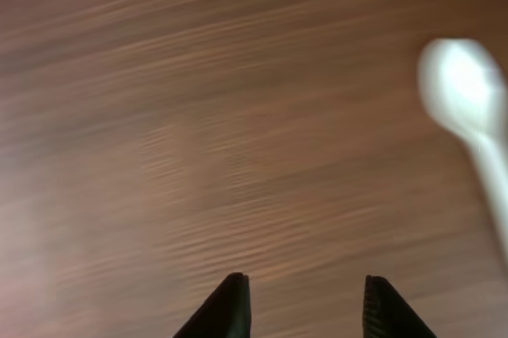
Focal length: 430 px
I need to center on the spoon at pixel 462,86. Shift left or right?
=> right
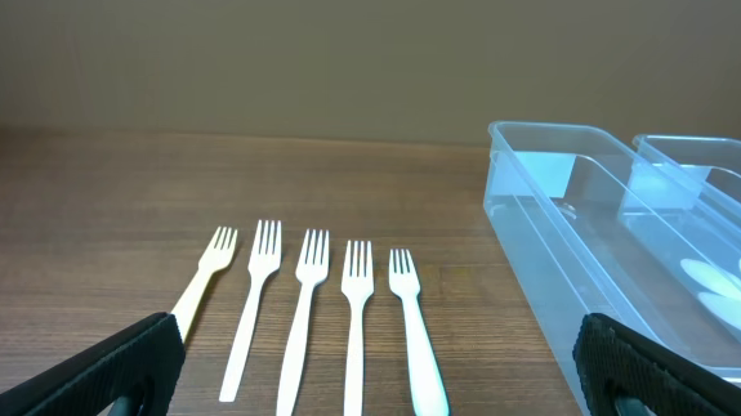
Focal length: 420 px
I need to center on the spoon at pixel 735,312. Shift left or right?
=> right
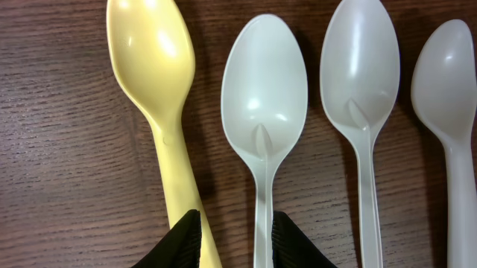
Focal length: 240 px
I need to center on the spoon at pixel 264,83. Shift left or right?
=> right
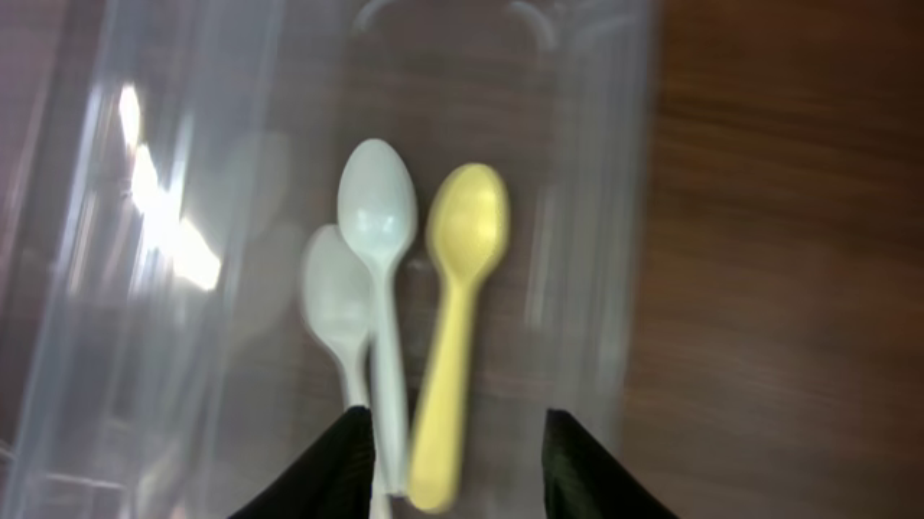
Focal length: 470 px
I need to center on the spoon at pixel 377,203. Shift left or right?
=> left
